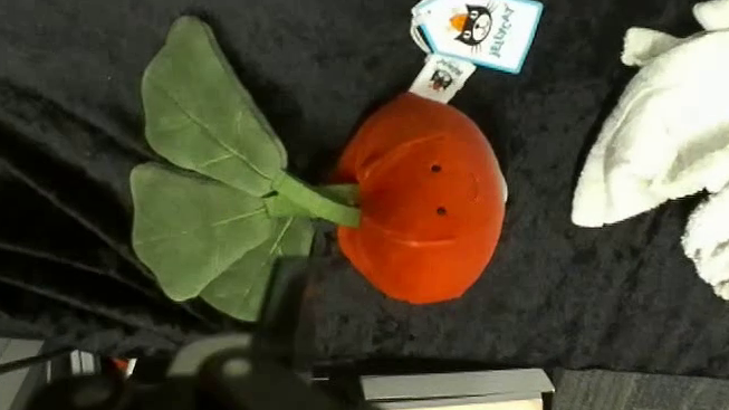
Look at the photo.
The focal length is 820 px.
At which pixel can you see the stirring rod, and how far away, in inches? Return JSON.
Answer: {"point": null, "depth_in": null}
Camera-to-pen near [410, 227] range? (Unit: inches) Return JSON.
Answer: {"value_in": null}
